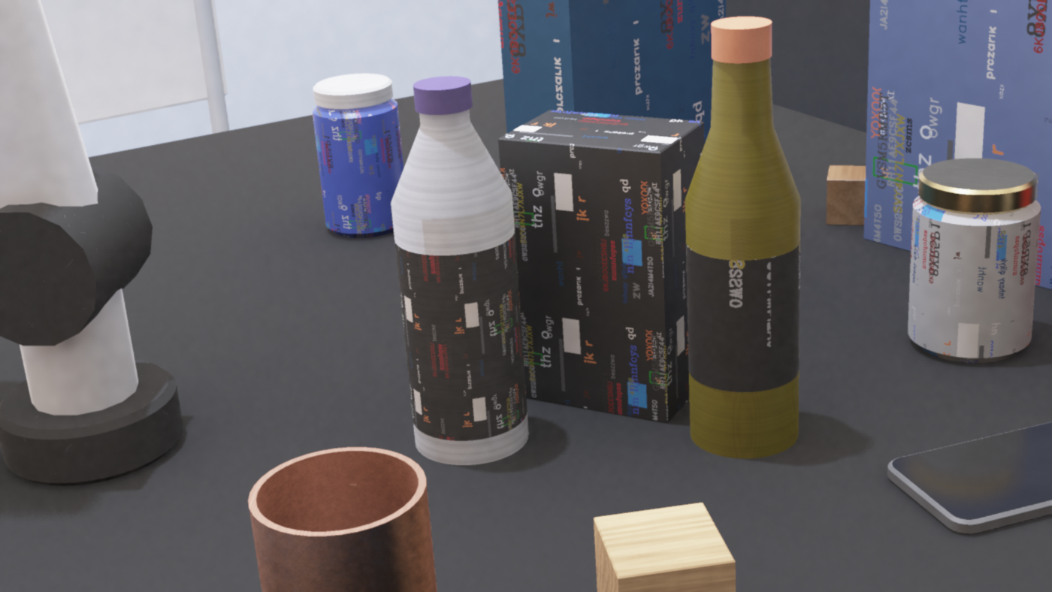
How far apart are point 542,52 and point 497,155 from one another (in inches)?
16.95

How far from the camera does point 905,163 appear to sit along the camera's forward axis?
104.0 centimetres

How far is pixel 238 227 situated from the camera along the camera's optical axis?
1.21 m

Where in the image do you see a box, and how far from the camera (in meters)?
(603, 258), 0.812 meters

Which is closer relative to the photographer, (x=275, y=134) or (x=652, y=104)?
(x=652, y=104)

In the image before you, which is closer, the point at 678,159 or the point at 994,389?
the point at 678,159

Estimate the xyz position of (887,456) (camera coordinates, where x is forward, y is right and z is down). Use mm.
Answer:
(781, 194, 86)

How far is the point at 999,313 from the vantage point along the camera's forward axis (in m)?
0.86

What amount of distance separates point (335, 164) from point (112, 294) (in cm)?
36.1

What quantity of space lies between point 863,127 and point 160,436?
100.1cm

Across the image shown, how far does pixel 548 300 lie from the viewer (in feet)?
2.75

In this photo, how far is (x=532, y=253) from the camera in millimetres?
833

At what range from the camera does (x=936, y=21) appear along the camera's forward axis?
0.99m

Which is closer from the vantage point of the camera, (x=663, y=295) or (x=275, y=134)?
(x=663, y=295)

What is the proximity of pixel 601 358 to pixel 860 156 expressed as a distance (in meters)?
0.54

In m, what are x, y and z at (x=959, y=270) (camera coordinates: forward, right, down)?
(0.856, 0.255, -0.015)

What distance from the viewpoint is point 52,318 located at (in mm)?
774

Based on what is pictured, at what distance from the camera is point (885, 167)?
41.53 inches
